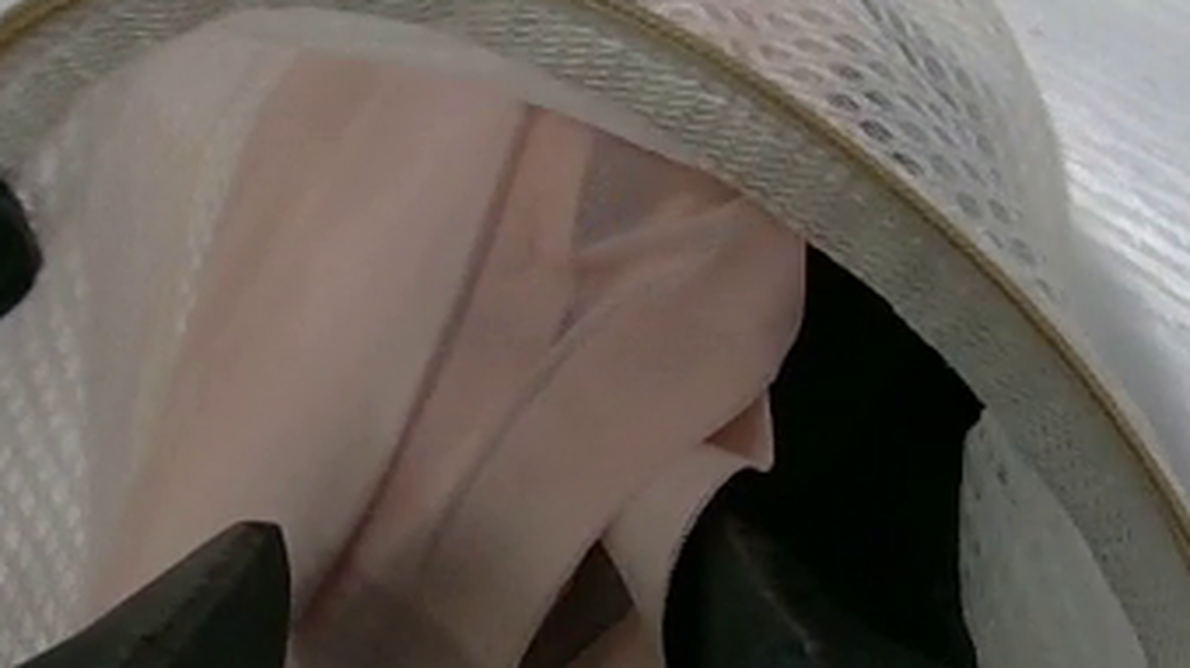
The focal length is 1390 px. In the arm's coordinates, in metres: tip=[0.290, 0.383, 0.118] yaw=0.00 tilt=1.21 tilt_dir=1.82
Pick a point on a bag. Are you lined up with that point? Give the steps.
Bag: pixel (1058, 396)
Going straight down, the gripper lands at: (486, 549)
Error right in the picture ~ 0.061 m
Error up in the picture ~ 0.006 m
Picture right, in the arm's axes = (cos(yaw), sin(yaw)) = (cos(0.00), sin(0.00)) = (1.000, 0.000)
Picture up, in the arm's axes = (-sin(yaw), cos(yaw)) = (0.000, 1.000)
Move = error right * picture right + error up * picture up = 0.061 * (1.000, 0.000) + 0.006 * (0.000, 1.000) = (0.061, 0.006) m
New position = tip + move = (0.290, 0.383) + (0.061, 0.006) = (0.351, 0.389) m
Distance to move = sqrt(0.061**2 + 0.006**2) = 0.061 m
Lined up (within 0.02 m)? 0.061 >= 0.02, so no
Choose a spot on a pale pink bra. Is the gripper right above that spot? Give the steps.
Pale pink bra: pixel (425, 361)
Going straight down, the gripper lands at: (486, 549)
Error right in the picture ~ 0.002 m
Error up in the picture ~ 0.017 m
Picture right, in the arm's axes = (cos(yaw), sin(yaw)) = (cos(0.00), sin(0.00)) = (1.000, 0.000)
Picture up, in the arm's axes = (-sin(yaw), cos(yaw)) = (0.000, 1.000)
Move = error right * picture right + error up * picture up = 0.002 * (1.000, 0.000) + 0.017 * (0.000, 1.000) = (0.002, 0.017) m
New position = tip + move = (0.290, 0.383) + (0.002, 0.017) = (0.292, 0.400) m
Distance to move = sqrt(0.002**2 + 0.017**2) = 0.017 m
Lined up (within 0.02 m)? 0.017 < 0.02, so yes
